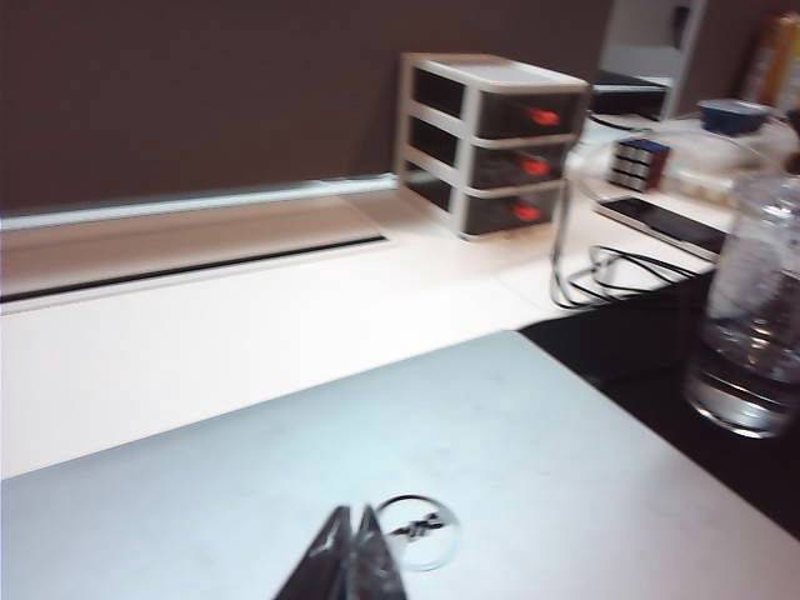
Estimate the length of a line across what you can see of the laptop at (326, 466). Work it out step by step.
True size ≈ 32.7 cm
Endpoints: (53, 466), (696, 466)
Size in the image = 696 − 53 = 643 px
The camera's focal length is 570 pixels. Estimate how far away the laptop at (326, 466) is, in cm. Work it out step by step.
Depth = focal length × true size / size in the image = 570 × 32.7 / 643 = 29.0 cm
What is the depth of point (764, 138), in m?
0.80
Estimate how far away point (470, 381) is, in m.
0.35
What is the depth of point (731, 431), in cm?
35.5
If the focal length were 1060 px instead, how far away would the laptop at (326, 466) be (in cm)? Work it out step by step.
Depth = focal length × true size / size in the image = 1060 × 32.7 / 643 = 53.9 cm
